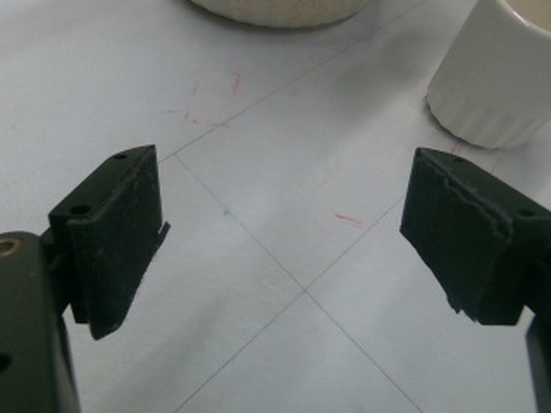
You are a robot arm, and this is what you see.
* **pixel (49, 19) vs pixel (467, 329) closest:** pixel (467, 329)
* **the cup at (522, 69) vs pixel (4, 104) closest:** cup at (522, 69)
* **pixel (493, 98) depth estimate (millimeters):** 180
* **camera depth of pixel (288, 236) (millimeters):** 171
* **pixel (198, 248) camera depth (millimeters):** 163
* **pixel (402, 272) depth value (millimeters):** 169
